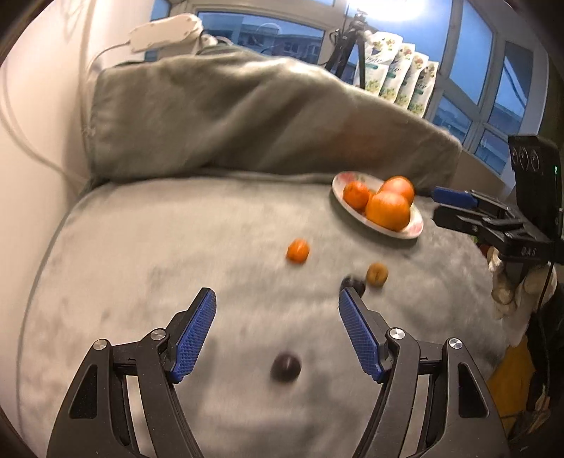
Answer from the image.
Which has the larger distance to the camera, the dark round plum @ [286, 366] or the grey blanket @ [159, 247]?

the grey blanket

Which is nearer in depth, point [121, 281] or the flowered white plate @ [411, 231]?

point [121, 281]

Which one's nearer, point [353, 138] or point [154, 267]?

point [154, 267]

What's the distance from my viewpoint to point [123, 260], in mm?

approximately 190 millimeters

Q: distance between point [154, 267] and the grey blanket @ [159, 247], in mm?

approximately 28 millimeters

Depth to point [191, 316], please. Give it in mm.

approximately 87 millimeters

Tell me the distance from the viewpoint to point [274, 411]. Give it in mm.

approximately 122 millimeters

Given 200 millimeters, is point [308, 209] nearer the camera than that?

nope

